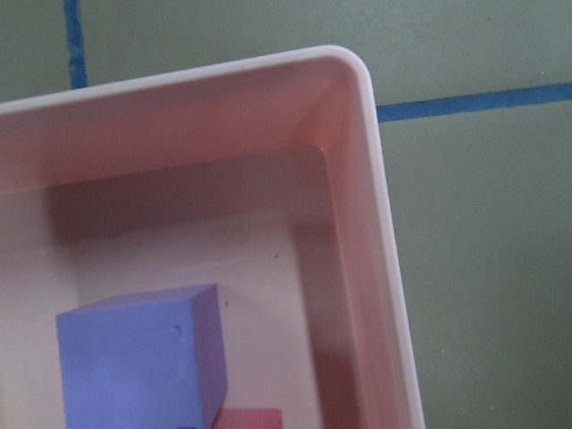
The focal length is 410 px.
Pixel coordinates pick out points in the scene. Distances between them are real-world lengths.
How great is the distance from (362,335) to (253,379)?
0.224ft

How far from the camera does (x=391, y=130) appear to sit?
0.246 m

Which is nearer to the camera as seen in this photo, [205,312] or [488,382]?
[205,312]

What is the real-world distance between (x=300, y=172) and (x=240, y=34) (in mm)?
94

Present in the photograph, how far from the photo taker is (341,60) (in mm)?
143

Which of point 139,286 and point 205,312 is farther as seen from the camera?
point 139,286

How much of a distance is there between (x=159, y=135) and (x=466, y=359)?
0.208m

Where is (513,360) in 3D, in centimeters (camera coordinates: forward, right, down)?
(23.7, 13.0, 8.5)

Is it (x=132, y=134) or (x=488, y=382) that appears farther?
(x=488, y=382)

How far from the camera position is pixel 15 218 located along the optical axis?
0.251 metres

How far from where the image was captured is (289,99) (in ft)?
0.570

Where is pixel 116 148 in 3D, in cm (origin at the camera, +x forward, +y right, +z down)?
(20.4, -8.4, -3.2)

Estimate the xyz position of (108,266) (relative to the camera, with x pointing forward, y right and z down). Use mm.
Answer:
(247, -107, 32)

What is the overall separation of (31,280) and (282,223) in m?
0.155

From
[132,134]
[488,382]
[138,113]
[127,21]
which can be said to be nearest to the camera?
[138,113]

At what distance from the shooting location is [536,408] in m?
0.235

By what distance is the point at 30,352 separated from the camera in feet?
0.807

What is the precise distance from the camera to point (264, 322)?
24.1cm

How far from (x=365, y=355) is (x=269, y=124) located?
0.443ft

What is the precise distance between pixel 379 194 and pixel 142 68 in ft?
0.611

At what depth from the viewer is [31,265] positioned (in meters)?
0.249

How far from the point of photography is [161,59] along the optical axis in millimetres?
255

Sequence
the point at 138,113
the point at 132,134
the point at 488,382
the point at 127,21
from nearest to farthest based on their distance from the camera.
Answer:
the point at 138,113, the point at 132,134, the point at 488,382, the point at 127,21
